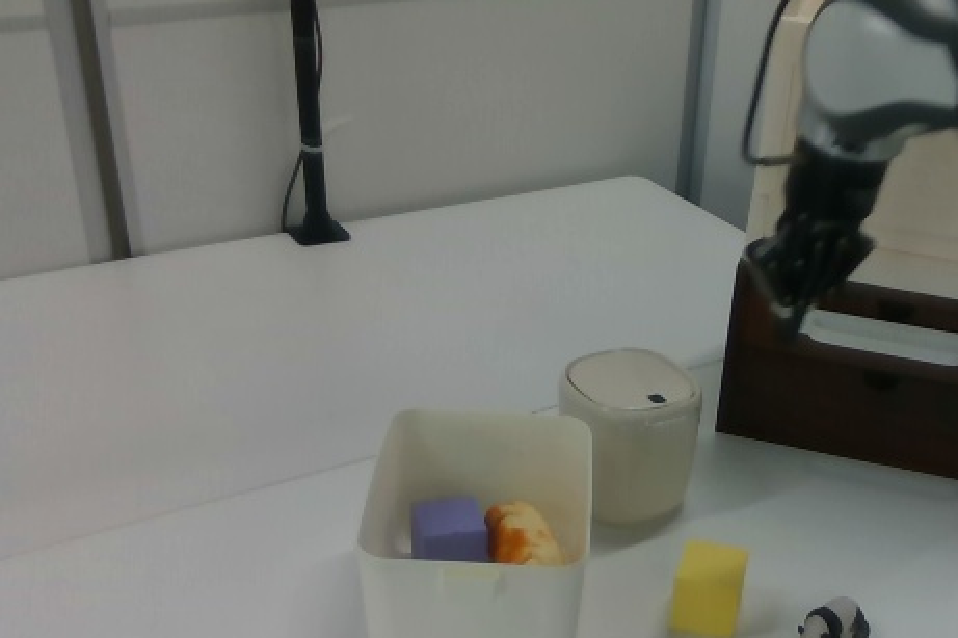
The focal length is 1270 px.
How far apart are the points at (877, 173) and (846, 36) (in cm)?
19.5
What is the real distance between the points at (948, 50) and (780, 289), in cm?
30.9
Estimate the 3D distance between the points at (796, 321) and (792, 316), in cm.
1.2
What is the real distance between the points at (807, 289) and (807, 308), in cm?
1.6
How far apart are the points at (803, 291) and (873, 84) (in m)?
0.281
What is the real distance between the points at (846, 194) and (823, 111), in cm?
15.0
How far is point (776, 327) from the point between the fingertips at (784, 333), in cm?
1.8
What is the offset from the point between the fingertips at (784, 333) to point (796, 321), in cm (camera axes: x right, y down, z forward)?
0.9, -0.9, -1.4
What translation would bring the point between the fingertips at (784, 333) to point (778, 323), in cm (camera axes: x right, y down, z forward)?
-0.7, -0.6, -2.0
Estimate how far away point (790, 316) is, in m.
1.062
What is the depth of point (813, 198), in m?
0.972
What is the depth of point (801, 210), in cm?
98.3
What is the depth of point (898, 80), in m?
0.765
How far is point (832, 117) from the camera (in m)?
0.816
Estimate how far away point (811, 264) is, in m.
1.019
